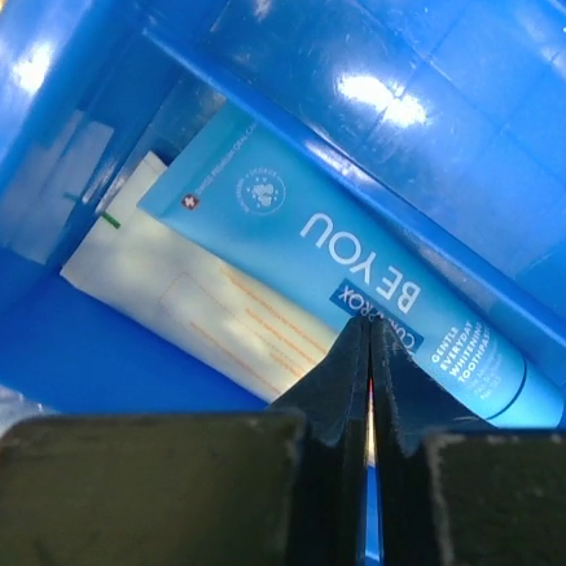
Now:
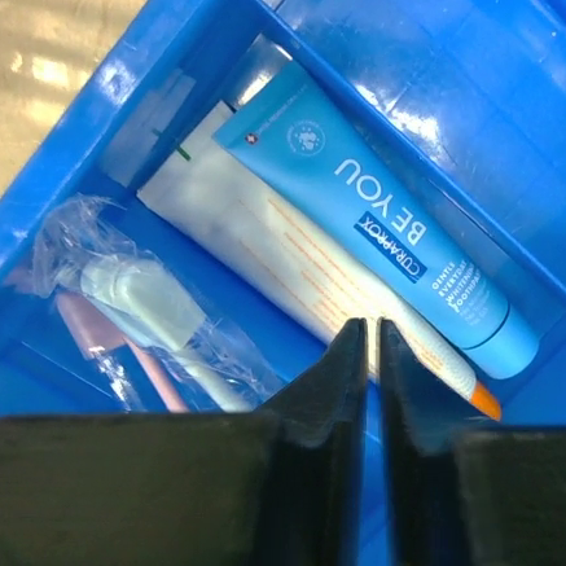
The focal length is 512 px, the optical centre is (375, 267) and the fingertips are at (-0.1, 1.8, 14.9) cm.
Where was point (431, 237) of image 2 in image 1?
[427, 300]
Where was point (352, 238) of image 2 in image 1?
[329, 312]
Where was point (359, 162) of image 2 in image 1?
[331, 216]
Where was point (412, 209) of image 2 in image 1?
[401, 266]
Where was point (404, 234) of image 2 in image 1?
[393, 300]
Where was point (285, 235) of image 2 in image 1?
[246, 311]
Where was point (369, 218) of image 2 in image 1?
[348, 287]
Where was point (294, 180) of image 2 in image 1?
[249, 248]
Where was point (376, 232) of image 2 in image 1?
[358, 304]
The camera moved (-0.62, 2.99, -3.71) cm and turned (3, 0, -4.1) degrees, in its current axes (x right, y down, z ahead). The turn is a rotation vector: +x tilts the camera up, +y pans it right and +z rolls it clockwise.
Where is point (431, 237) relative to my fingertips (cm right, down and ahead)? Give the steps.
Same point in image 1: (427, 300)
Lens distortion: small
With the camera's turn undone = (427, 300) rotated by (-3, 0, 4.1) degrees = (424, 331)
Disparity in y = 331 − 237 = 94 px
Pixels from centre = 331 − 267 = 64 px
Depth = (focal length × move down − pixels from centre × move ahead) / disparity = (512 × 2.99 − 64 × (-3.71)) / 94 = (1530.88 − (-237.44)) / 94 = 1768.32 / 94 = 18.8 cm
Right of the camera = (x − centre x) × depth / focal length = (431 − 375) × 18.8 / 512 = 2.1 cm
Down from the camera = (y − centre y) × depth / focal length = (237 − 267) × 18.8 / 512 = -1.1 cm
From the fingertips = (right, down, depth) − fingertips = (2.1, -1.1, 18.8) − (-0.1, 1.8, 14.9) = (2.2, -2.9, 3.9) cm
If I closed now, would that point be between the fingertips? no
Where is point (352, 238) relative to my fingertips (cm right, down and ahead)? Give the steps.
Same point in image 1: (329, 312)
Lens distortion: small
With the camera's turn undone = (329, 312) rotated by (-3, 0, 4.1) degrees = (325, 336)
Disparity in y = 336 − 238 = 98 px
Pixels from centre = 336 − 267 = 69 px
Depth = (focal length × move down − pixels from centre × move ahead) / disparity = (512 × 2.99 − 69 × (-3.71)) / 98 = (1530.88 − (-255.99)) / 98 = 1786.87 / 98 = 18.2 cm
Right of the camera = (x − centre x) × depth / focal length = (352 − 375) × 18.2 / 512 = -0.8 cm
Down from the camera = (y − centre y) × depth / focal length = (238 − 267) × 18.2 / 512 = -1.0 cm
From the fingertips = (right, down, depth) − fingertips = (-0.8, -1.0, 18.2) − (-0.1, 1.8, 14.9) = (-0.7, -2.8, 3.3) cm
If I closed now, would that point be between the fingertips? no
